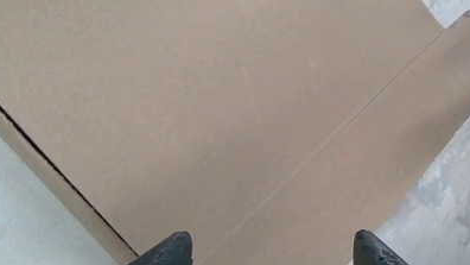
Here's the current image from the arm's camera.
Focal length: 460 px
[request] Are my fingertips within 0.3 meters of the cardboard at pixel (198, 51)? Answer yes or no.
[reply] Yes
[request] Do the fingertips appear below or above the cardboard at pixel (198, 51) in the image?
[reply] Below
